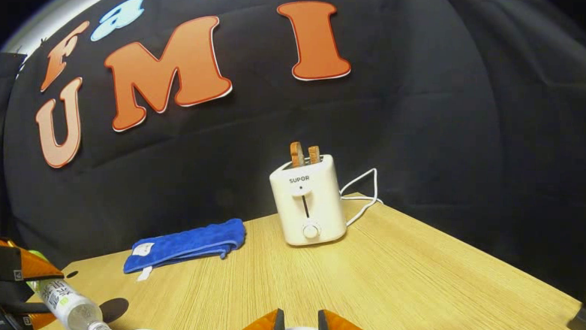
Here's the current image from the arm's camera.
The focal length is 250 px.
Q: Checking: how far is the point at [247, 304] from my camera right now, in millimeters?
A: About 284 mm.
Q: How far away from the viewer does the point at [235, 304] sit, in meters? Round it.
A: About 0.29 m.
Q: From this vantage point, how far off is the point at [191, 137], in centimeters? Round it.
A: About 62 cm.
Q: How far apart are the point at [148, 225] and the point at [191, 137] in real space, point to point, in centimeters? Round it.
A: About 34 cm.
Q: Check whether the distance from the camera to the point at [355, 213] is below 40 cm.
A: No.
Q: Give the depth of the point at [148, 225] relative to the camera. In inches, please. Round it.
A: About 25 in.
